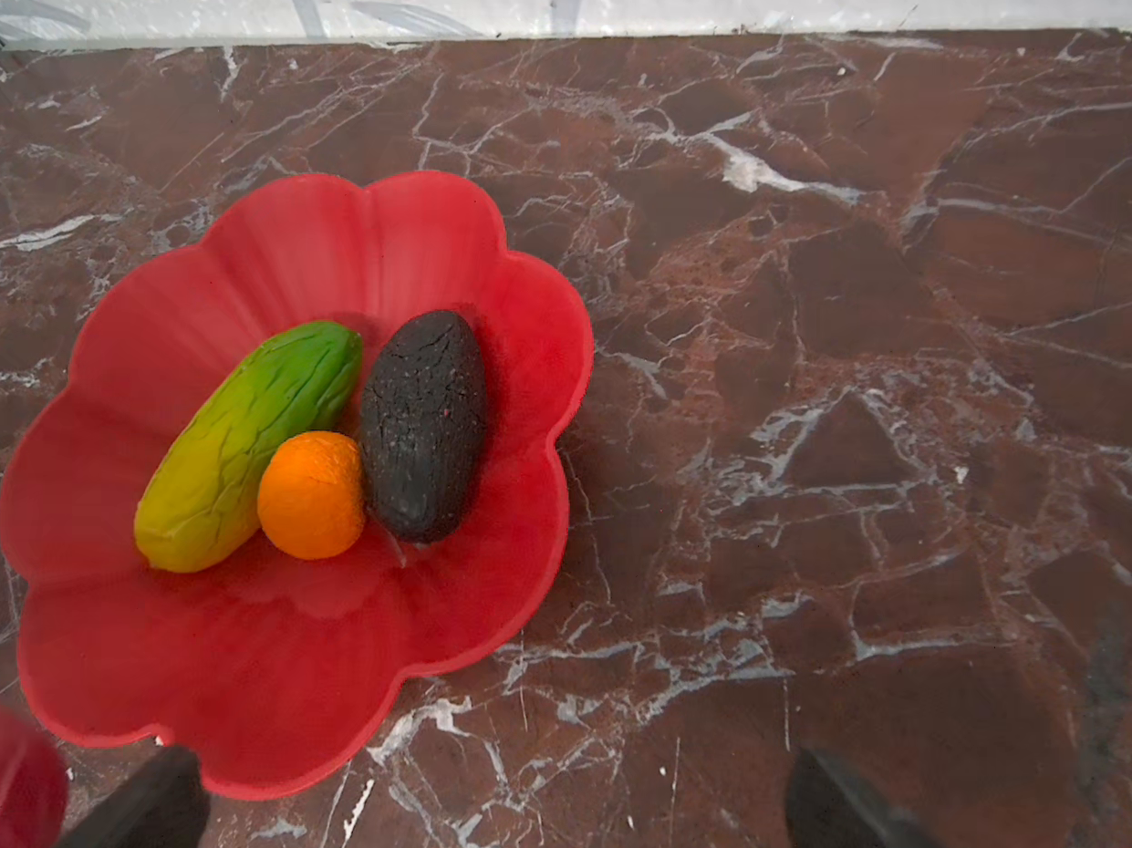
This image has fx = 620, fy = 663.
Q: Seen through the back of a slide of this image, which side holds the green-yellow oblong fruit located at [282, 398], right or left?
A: right
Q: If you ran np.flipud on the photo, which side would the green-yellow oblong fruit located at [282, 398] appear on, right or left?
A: left
